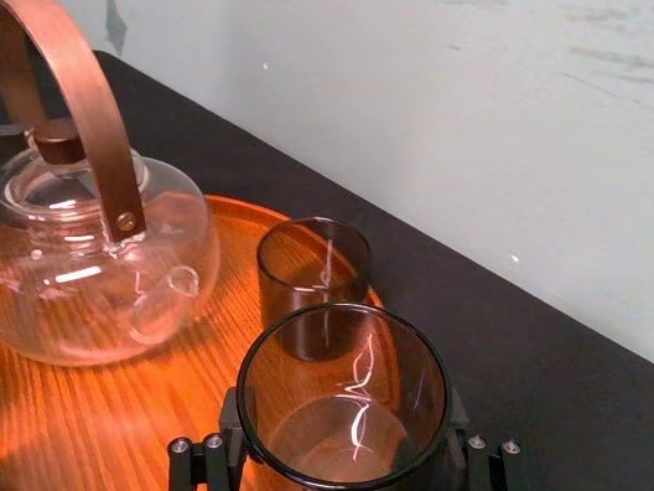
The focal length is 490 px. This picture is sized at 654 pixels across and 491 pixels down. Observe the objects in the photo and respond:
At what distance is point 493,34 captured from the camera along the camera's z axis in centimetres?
32.3

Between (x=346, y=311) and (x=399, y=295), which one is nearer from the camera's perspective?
(x=346, y=311)

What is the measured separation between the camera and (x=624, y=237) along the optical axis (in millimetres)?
312

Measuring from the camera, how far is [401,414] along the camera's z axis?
0.630 feet

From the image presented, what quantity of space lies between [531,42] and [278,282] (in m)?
0.22

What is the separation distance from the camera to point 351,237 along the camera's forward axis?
0.30 meters

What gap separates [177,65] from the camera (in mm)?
630

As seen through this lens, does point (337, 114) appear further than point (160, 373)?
Yes

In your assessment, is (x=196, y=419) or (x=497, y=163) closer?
(x=196, y=419)

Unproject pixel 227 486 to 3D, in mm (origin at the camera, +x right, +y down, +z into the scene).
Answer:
(-29, 71, 141)

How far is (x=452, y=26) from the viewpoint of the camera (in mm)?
341

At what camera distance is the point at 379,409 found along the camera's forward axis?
0.652 feet

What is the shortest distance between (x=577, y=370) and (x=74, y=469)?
0.29 m

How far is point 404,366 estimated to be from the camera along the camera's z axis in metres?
0.19

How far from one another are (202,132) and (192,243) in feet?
1.01

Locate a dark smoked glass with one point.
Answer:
(346, 386)

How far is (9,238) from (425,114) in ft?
0.96

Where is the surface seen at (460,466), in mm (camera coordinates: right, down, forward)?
(41, 69, 150)
